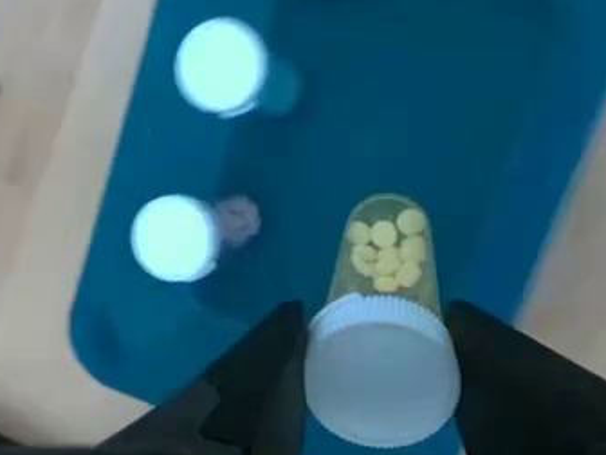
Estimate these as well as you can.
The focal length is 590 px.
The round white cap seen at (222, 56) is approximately 1.0 inches in width.
